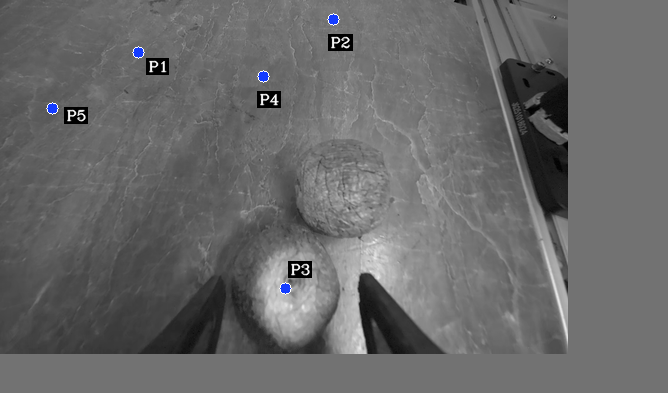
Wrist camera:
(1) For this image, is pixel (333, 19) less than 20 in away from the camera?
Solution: Yep
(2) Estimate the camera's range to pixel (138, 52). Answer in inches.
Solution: 8.0
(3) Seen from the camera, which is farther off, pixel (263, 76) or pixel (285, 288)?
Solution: pixel (263, 76)
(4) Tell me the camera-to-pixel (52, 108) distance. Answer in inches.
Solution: 6.4
